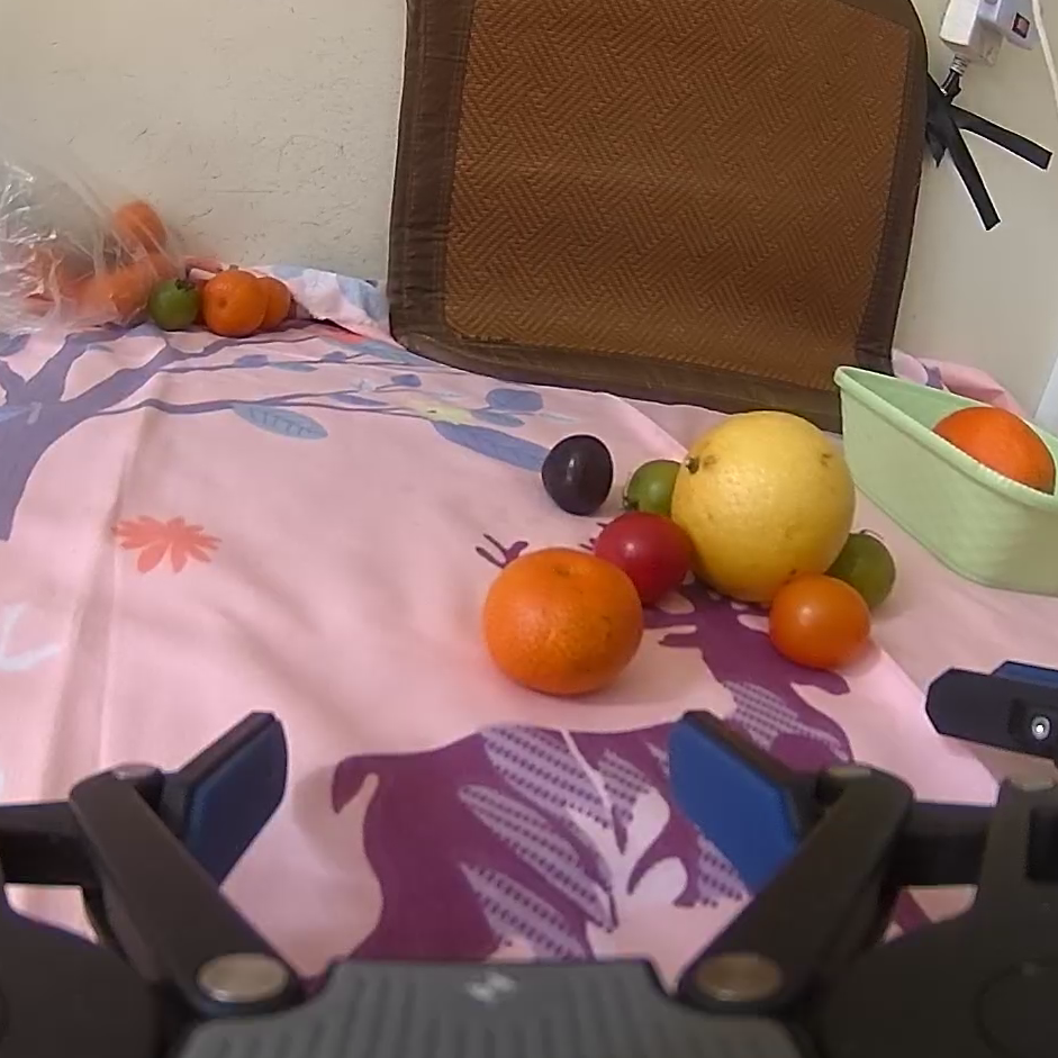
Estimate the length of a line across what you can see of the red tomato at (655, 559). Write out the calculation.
Real size ≈ 2.9 cm
Opposite edges: (616, 518), (679, 584)
Size in the image = sqrt((679 - 616)^2 + (584 - 518)^2) = 91 px
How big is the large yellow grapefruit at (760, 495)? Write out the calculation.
Real size ≈ 5.4 cm
Opposite edges: (721, 423), (802, 571)
Size in the image = sqrt((802 - 721)^2 + (571 - 423)^2) = 169 px
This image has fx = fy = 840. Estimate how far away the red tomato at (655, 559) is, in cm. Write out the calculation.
Distance = focal length * real size / size in the image = 840 * 2.9 / 91 = 26.8 cm
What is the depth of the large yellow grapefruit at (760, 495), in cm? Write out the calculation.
Distance = focal length * real size / size in the image = 840 * 5.4 / 169 = 26.8 cm
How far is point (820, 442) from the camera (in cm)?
25.5
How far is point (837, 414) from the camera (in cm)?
54.1
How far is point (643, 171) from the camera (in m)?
0.510
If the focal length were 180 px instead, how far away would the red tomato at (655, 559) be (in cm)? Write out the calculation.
Distance = focal length * real size / size in the image = 180 * 2.9 / 91 = 5.7 cm
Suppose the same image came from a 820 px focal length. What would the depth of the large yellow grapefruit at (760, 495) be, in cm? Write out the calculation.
Distance = focal length * real size / size in the image = 820 * 5.4 / 169 = 26.2 cm
